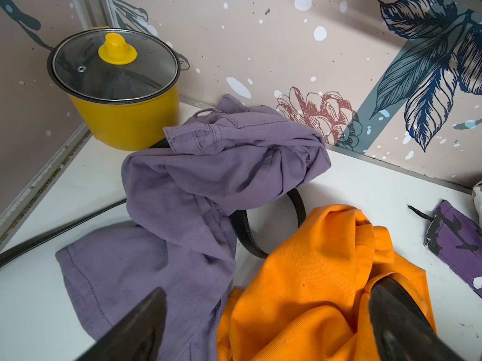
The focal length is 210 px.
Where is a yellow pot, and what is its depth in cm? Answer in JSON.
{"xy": [116, 69], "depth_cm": 31.7}
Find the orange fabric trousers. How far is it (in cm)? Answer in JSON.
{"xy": [296, 323], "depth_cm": 23.3}
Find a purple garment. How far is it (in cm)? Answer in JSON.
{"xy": [241, 154], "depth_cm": 32.4}
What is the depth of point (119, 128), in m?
0.335
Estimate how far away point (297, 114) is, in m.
0.530
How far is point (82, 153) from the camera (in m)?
0.367
